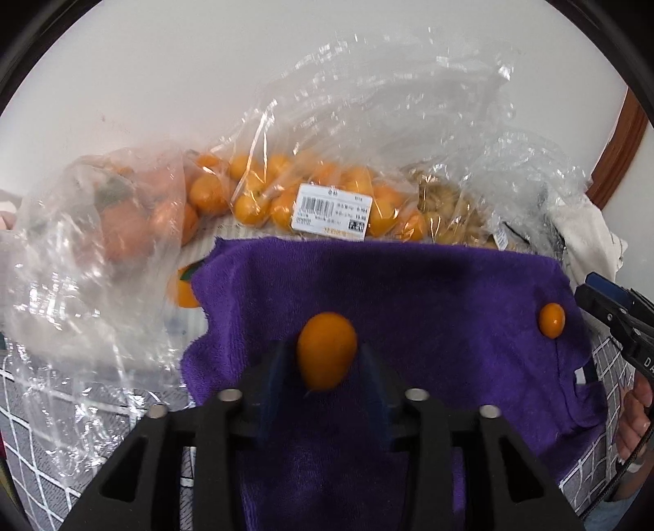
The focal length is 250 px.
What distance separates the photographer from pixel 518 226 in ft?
0.69

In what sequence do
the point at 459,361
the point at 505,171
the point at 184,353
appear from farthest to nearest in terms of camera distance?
the point at 505,171
the point at 459,361
the point at 184,353

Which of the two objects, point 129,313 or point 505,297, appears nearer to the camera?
point 129,313

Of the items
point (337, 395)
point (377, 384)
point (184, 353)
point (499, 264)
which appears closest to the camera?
point (377, 384)

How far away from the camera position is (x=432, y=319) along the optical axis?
0.546 feet

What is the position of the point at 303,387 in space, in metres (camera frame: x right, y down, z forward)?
(-0.010, 0.057, 0.128)

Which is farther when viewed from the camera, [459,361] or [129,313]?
[459,361]

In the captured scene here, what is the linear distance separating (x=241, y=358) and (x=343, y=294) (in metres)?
0.07

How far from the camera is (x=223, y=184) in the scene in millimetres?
185

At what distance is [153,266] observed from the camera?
125mm

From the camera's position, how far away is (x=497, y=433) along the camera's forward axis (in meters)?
0.05

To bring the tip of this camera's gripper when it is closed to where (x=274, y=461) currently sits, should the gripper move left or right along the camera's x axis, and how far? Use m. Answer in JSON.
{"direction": "left", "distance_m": 0.023}

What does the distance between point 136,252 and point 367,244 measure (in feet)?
0.48

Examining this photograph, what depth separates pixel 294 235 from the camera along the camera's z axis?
0.19 m

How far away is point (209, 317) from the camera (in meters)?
0.12

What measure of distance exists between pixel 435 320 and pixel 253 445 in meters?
0.15

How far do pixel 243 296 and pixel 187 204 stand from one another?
0.325 ft

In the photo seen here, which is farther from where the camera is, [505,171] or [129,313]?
[505,171]

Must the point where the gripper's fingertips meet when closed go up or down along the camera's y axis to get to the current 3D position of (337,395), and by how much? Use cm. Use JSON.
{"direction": "down", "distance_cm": 2.8}

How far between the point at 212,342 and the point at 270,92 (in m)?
0.18

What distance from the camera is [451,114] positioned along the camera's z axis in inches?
7.46

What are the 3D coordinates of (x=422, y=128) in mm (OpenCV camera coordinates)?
(97, -149, 197)

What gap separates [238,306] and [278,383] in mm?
46

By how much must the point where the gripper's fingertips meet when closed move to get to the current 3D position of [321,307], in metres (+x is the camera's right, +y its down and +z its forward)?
(0.000, -0.020, 0.018)

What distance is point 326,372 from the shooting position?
0.11m

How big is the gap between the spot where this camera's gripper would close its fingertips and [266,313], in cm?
3.5

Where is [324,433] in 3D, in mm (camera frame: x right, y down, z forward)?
(1, 81, 118)
